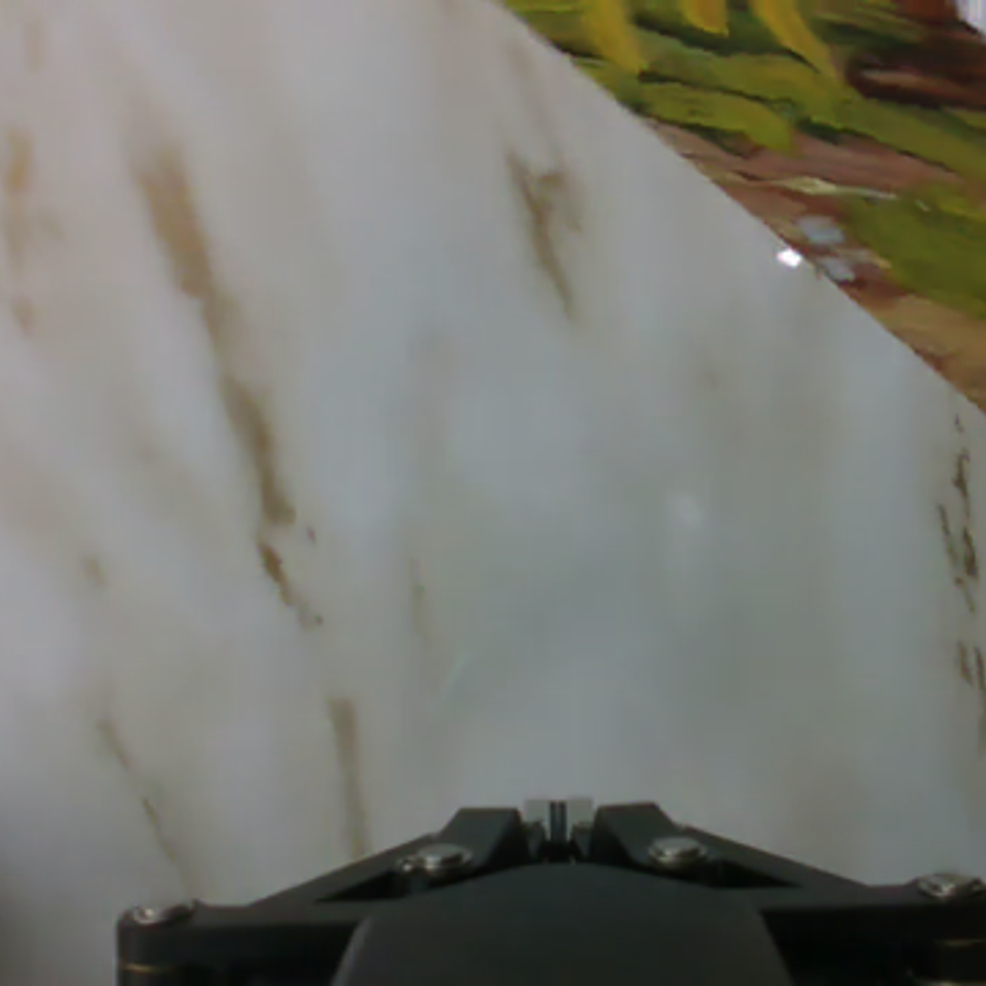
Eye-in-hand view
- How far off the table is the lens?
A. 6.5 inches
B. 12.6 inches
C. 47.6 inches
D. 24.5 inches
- B
